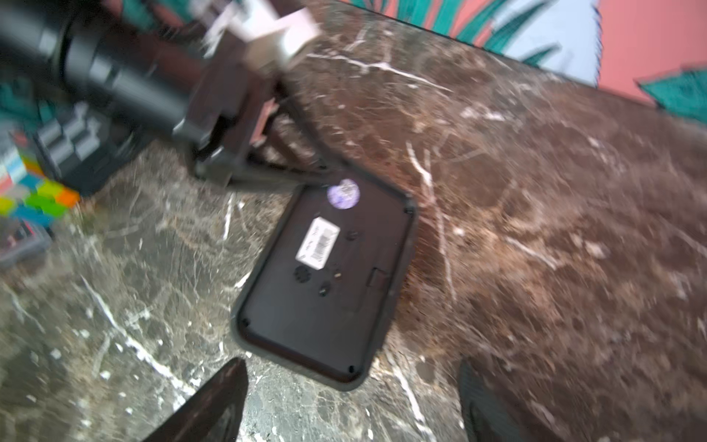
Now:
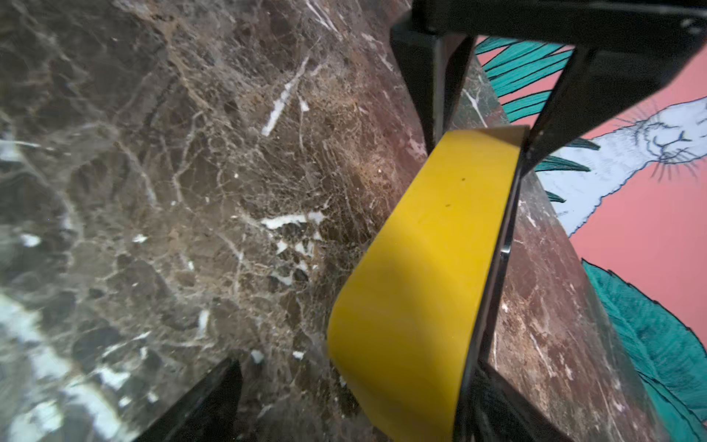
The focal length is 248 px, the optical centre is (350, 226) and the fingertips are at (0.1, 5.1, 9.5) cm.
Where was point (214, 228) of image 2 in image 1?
[214, 302]
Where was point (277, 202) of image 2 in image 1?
[240, 270]
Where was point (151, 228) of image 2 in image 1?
[192, 317]
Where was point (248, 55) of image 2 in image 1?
[207, 203]
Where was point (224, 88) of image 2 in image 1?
[202, 230]
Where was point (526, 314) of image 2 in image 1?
[496, 222]
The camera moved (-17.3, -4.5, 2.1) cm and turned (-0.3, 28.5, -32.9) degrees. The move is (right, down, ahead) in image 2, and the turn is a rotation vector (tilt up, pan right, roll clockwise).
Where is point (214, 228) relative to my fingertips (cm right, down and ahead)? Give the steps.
Match in image 1: (214, 302)
Lens distortion: small
Without the rotation = (214, 302) rotated by (0.3, -28.5, 32.9) degrees = (-71, 156)
Disparity in x = -71 - 214 = -285 px
Pixels from centre = -71 - 350 = -421 px
Depth = (focal length * move right - pixels from centre * move ahead) / disparity = (248 * (-17.3) - (-421) * 2.1) / (-285) = (-4290.4 - (-884.1)) / (-285) = -3406.3 / (-285) = 12.0 cm
Right of the camera = (x - centre x) * depth / focal length = (214 - 350) * 12.0 / 248 = -6.6 cm
Down from the camera = (y - centre y) * depth / focal length = (228 - 226) * 12.0 / 248 = 0.1 cm
From the fingertips = (right, down, depth) - fingertips = (-6.6, 0.1, 12.0) - (0.1, 5.1, 9.5) = (-6.7, -5.0, 2.5) cm
Between the fingers? no
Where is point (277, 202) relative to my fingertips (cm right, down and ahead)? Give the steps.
Match in image 1: (240, 270)
Lens distortion: small
Without the rotation = (240, 270) rotated by (0.3, -28.5, 32.9) degrees = (25, 142)
Disparity in x = 25 - 277 = -252 px
Pixels from centre = 25 - 350 = -325 px
Depth = (focal length * move right - pixels from centre * move ahead) / disparity = (248 * (-17.3) - (-325) * 2.1) / (-252) = (-4290.4 - (-682.5)) / (-252) = -3607.9 / (-252) = 14.3 cm
Right of the camera = (x - centre x) * depth / focal length = (277 - 350) * 14.3 / 248 = -4.2 cm
Down from the camera = (y - centre y) * depth / focal length = (202 - 226) * 14.3 / 248 = -1.4 cm
From the fingertips = (right, down, depth) - fingertips = (-4.2, -1.4, 14.3) - (0.1, 5.1, 9.5) = (-4.3, -6.5, 4.8) cm
Between the fingers? no
